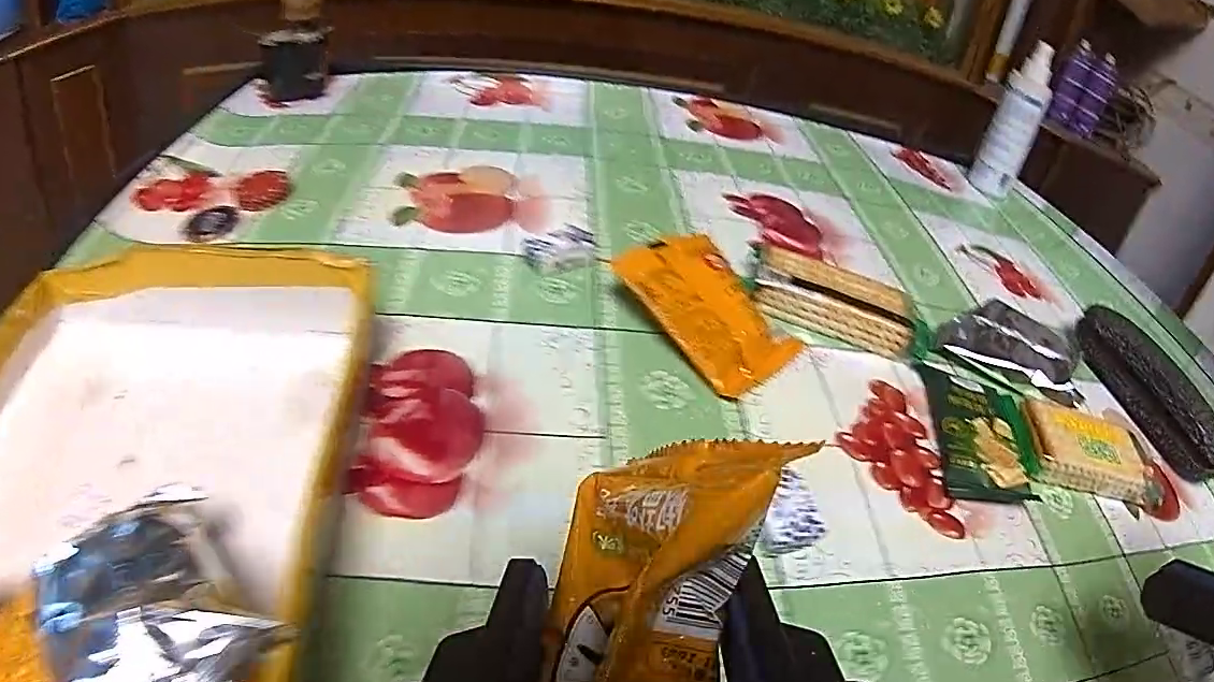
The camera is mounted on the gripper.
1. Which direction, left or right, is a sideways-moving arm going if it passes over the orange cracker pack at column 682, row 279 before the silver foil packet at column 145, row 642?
Left
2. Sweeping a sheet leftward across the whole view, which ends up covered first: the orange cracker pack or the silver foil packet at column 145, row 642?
The orange cracker pack
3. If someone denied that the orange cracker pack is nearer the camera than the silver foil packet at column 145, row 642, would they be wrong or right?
Right
